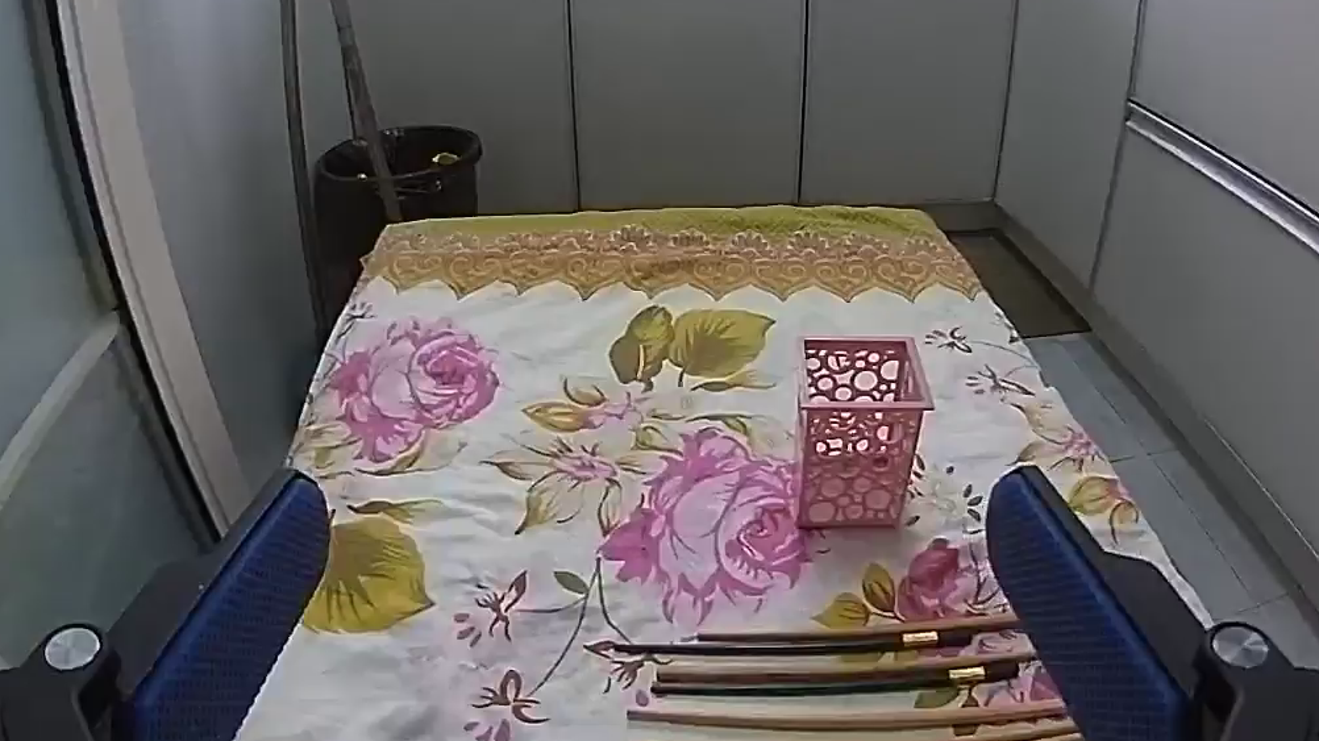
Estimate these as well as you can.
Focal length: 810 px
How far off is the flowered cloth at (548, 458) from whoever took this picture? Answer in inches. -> 21.9 inches.
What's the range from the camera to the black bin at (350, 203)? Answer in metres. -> 1.115 metres.
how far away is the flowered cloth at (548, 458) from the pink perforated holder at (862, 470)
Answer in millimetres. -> 220 millimetres.
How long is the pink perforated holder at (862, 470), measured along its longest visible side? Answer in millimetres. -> 122 millimetres.
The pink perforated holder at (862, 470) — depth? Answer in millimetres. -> 467 millimetres.
